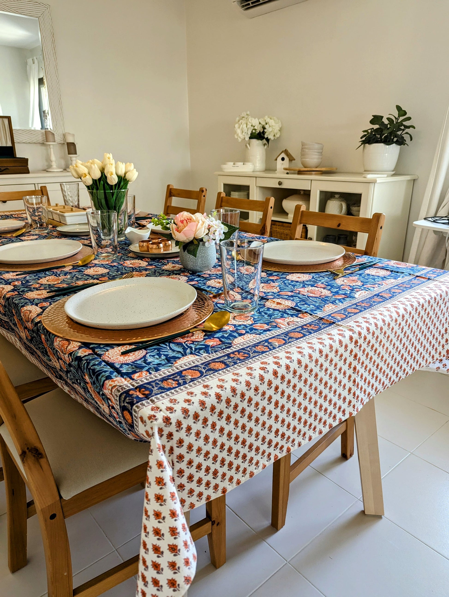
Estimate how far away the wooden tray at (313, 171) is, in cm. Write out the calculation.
Edge pixels: (284, 170), (336, 170)
Real size ≈ 35.6 cm
Apparent size = 336 - 284 = 52 px
Focal length ≈ 410 px
Depth = focal length * real size / apparent size = 410 * 35.6 / 52 = 280.7 cm
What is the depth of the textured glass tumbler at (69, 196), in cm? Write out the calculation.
Edge pixels: (69, 182), (69, 206)
Real size ≈ 10.8 cm
Apparent size = 206 - 182 = 24 px
Depth = focal length * real size / apparent size = 410 * 10.8 / 24 = 184.5 cm
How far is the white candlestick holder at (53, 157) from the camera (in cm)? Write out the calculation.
Edge pixels: (53, 142), (54, 171)
Real size ≈ 23.5 cm
Apparent size = sqrt((54 - 53)^2 + (171 - 142)^2) = 29 px
Depth = focal length * real size / apparent size = 410 * 23.5 / 29 = 332.2 cm
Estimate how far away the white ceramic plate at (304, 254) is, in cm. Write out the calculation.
Edge pixels: (263, 252), (345, 252)
Real size ≈ 26.5 cm
Apparent size = 345 - 263 = 82 px
Depth = focal length * real size / apparent size = 410 * 26.5 / 82 = 132.5 cm
